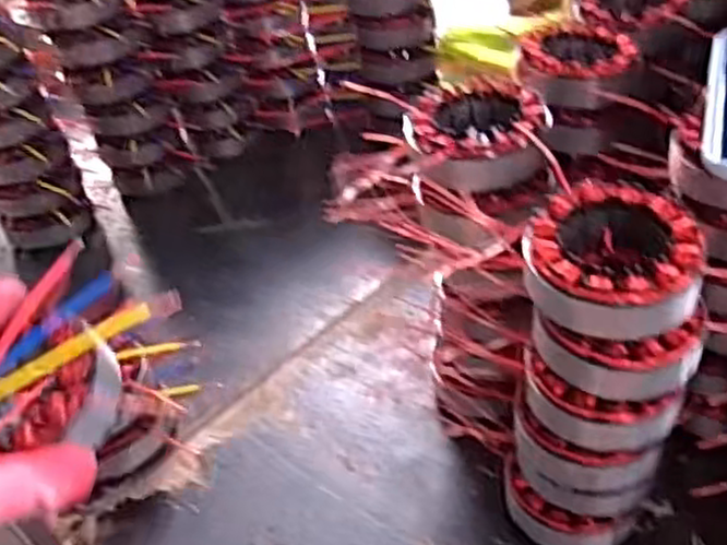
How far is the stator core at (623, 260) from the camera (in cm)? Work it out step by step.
Edge pixels: (523, 260), (704, 260)
Physical size ≈ 9.2 cm
Size in the image = 704 - 523 = 181 px
Focal length ≈ 800 px
Depth = focal length · physical size / size in the image = 800 · 9.2 / 181 = 40.7 cm
